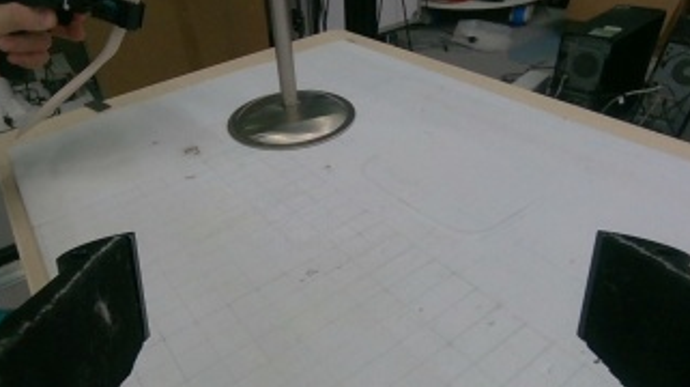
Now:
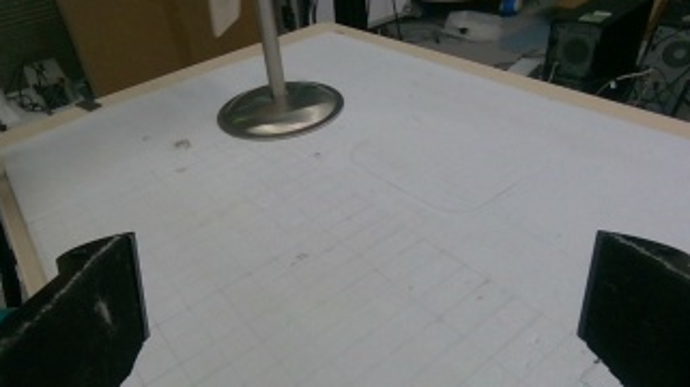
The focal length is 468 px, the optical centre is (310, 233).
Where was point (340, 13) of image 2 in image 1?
[351, 20]
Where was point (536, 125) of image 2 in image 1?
[549, 145]
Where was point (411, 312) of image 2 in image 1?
[421, 336]
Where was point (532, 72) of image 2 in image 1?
[540, 84]
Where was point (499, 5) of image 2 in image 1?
[509, 15]
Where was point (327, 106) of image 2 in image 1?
[339, 117]
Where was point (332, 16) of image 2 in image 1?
[342, 22]
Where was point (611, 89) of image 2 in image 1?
[619, 104]
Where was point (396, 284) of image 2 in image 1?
[406, 306]
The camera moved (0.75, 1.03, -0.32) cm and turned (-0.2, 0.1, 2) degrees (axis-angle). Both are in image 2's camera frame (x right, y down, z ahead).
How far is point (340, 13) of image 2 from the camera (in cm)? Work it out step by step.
In image 1: (351, 20)
Lens distortion: small
With the camera's turn undone = (351, 20) rotated by (0.2, -0.1, -2) degrees = (343, 17)
Disparity in y = 17 - 13 = 4 px, too small to triangulate
Depth ~ 160.0 cm
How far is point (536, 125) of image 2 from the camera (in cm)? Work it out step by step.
In image 1: (549, 145)
Lens distortion: small
With the camera's turn undone = (549, 145) rotated by (0.2, -0.1, -2) degrees = (545, 135)
Disparity in y = 135 - 125 = 10 px
Pixels from centre = 135 - 233 = -98 px
Depth = (focal length * move down - pixels from centre * move ahead) / disparity = (468 * 1.03 - (-98) * (-0.32)) / 10 = (482.04 - 31.36) / 10 = 450.68 / 10 = 45.1 cm
